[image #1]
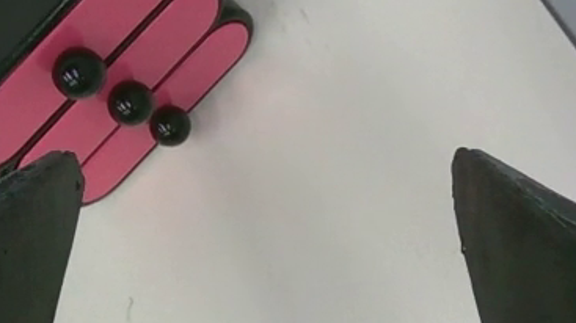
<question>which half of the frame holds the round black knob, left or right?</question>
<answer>Left</answer>
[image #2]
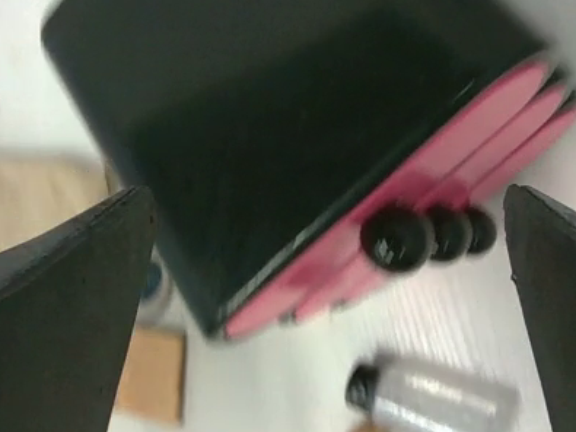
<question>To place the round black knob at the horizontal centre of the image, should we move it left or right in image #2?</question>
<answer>Left</answer>
